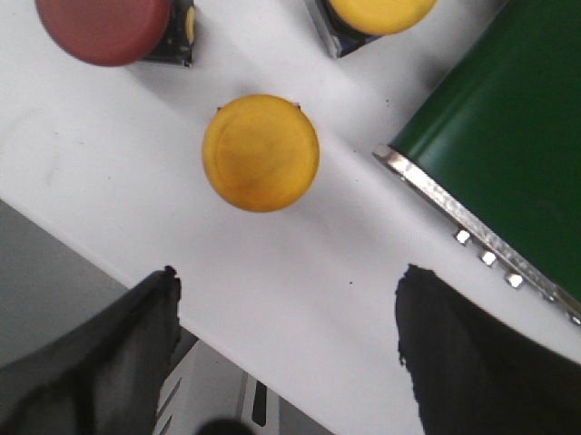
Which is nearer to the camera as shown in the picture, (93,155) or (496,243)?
(496,243)

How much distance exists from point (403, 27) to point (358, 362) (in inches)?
6.94

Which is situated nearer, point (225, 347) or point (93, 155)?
point (93, 155)

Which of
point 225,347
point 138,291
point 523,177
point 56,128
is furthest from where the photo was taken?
point 225,347

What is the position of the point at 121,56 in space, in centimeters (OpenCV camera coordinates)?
(-5.1, -4.2, 13.4)

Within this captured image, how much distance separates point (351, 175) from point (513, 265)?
0.086 m

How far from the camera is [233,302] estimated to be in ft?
0.759

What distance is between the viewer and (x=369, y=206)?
225mm

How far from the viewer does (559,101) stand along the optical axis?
15.0 centimetres

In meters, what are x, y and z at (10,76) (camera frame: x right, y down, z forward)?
(-0.126, -0.054, 0.201)

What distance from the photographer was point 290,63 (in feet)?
0.684

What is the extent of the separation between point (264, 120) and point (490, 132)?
7.6 cm

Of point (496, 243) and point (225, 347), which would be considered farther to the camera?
point (225, 347)

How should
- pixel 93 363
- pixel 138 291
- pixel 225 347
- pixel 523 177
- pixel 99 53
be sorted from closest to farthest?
pixel 93 363 < pixel 138 291 < pixel 99 53 < pixel 523 177 < pixel 225 347

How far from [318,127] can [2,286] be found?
106.0cm

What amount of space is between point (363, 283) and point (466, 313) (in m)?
0.144

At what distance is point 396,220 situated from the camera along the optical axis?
0.228 m

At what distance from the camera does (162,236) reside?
22.1cm

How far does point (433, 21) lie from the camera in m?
0.207

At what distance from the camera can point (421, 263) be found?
233 mm

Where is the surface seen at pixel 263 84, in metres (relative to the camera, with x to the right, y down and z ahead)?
(-0.013, -0.053, 0.210)

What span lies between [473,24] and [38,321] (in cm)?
112.4

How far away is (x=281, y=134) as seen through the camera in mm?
142
